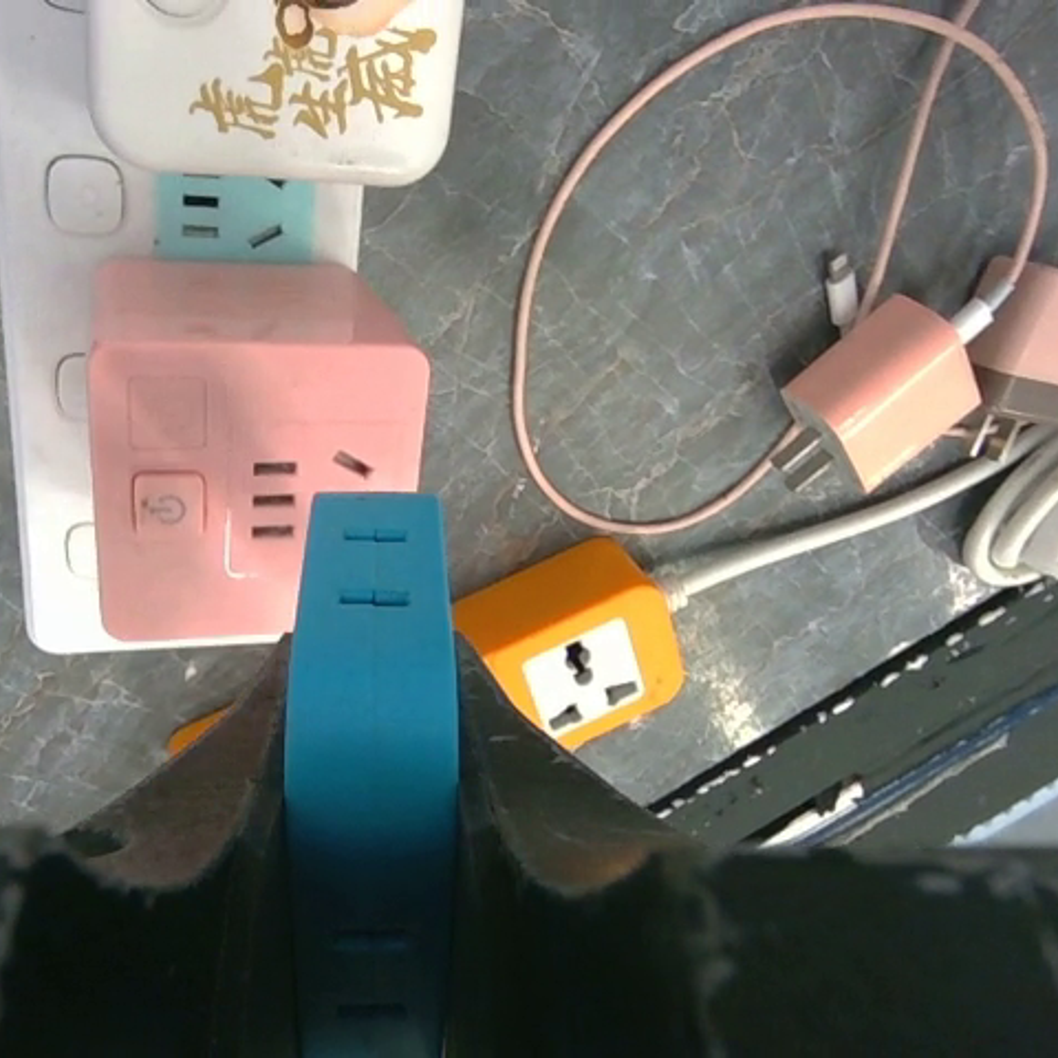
Is the pink cube-shaped adapter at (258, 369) too wide for a 0.9 inches grip? Return JSON. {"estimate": true}
Taking the long white power strip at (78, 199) as reference, does the pink cube-shaped adapter lie to the right or left of it in the picture? Return JSON. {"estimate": "right"}
If someone slid the long white power strip over to the pink cube-shaped adapter, would it travel up or down in the frame? Return JSON. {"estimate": "down"}
